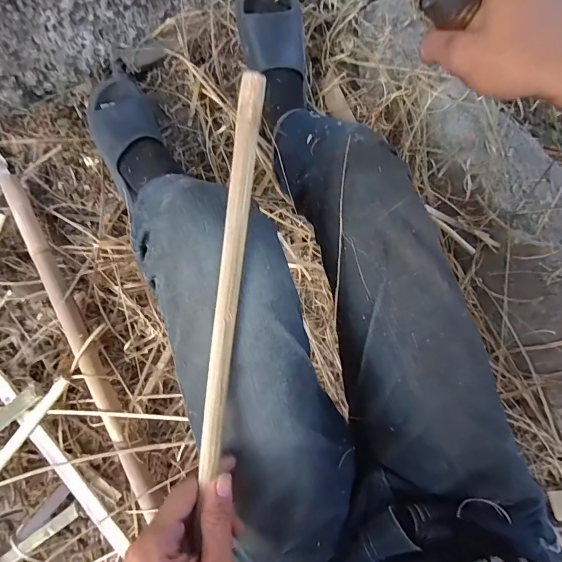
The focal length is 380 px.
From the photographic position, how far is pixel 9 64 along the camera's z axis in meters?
0.699

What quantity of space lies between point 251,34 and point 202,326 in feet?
2.110

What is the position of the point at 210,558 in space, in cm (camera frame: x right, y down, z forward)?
(-4.8, 19.0, 26.1)

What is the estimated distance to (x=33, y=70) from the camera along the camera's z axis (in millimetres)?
736

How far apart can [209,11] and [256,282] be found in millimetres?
780

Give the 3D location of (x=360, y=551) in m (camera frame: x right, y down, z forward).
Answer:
(0.079, 0.268, 0.377)

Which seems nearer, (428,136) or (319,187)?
(319,187)

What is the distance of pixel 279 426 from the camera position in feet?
1.031

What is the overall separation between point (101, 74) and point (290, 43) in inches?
15.96

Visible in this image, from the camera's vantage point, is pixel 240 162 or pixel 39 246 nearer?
pixel 240 162

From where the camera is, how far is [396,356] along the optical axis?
36.9 centimetres

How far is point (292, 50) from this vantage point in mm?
726

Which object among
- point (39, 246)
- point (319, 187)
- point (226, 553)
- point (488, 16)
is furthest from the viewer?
point (39, 246)

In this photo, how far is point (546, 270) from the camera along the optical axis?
28.63 inches

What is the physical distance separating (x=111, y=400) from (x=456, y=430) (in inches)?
23.11

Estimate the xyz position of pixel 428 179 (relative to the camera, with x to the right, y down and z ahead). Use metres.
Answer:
(0.305, -0.210, 0.785)

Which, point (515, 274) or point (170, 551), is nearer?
point (170, 551)

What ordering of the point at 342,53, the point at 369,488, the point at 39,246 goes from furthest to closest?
the point at 342,53, the point at 39,246, the point at 369,488

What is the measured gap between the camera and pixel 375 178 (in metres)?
0.330

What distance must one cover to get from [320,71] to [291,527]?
82.4 centimetres

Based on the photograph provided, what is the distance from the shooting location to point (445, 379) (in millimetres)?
361

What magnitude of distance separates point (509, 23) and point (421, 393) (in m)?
0.305

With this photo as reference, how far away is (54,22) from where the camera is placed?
26.95 inches
